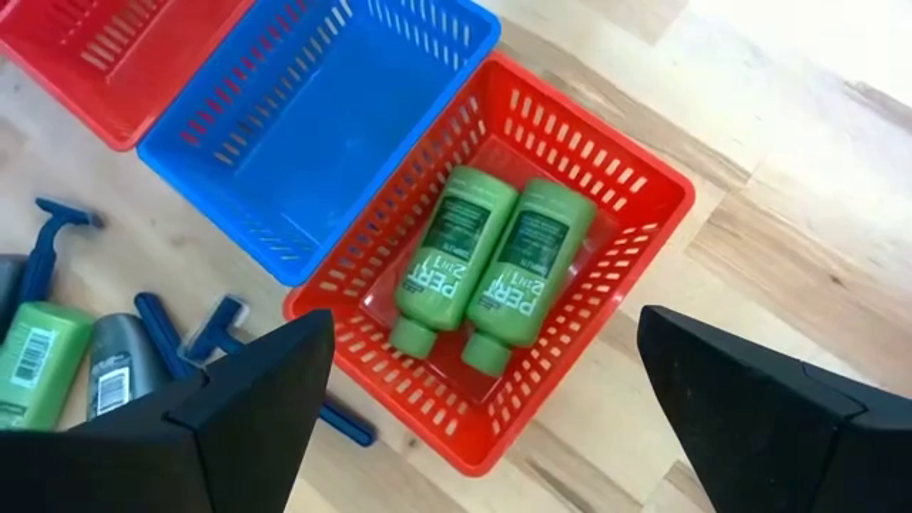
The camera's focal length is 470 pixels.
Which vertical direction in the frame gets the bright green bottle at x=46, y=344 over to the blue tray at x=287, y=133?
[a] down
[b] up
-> [b]
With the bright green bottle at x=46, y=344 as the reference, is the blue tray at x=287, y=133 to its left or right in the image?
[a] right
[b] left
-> [a]
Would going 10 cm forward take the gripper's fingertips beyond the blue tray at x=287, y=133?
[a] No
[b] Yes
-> [a]
